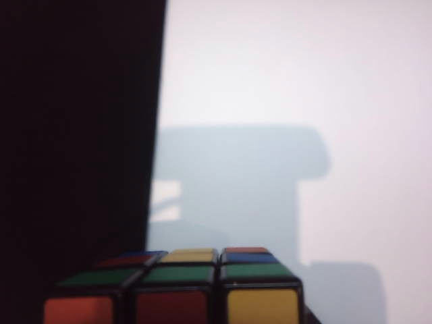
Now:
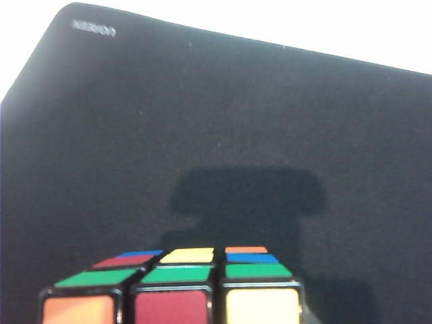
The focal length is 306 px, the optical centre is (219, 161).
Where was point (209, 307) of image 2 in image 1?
moved
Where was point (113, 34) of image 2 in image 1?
out of view
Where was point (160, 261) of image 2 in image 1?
on the gripper
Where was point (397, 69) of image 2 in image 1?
out of view
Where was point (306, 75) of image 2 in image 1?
out of view
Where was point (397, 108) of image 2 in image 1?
out of view
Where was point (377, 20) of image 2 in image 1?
out of view
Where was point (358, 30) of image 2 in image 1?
out of view
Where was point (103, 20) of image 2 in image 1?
out of view
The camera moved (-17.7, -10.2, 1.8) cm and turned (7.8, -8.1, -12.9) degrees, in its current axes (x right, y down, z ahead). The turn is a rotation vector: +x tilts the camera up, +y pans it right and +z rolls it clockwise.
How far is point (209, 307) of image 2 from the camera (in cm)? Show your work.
Match in image 1: it moved, so can't triangulate
Depth by eye ≈ 7.0 cm
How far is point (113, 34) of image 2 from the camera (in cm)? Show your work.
Match in image 1: out of view, so can't triangulate
Depth by eye ≈ 22.9 cm
